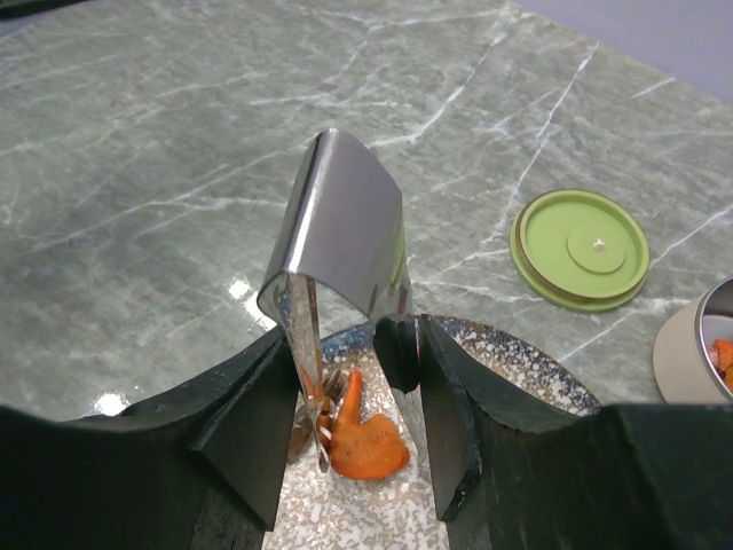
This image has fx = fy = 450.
Relative to my gripper, is the large speckled grey plate seen at (329, 510) on the left or the right?

Left

can u tell if the lid seen at (578, 246) is left or right of gripper

Right

Estimate how much forward motion is left before the fingertips come level with the lid seen at (578, 246). No need to be exact. Write numbers in words.

Seventeen centimetres

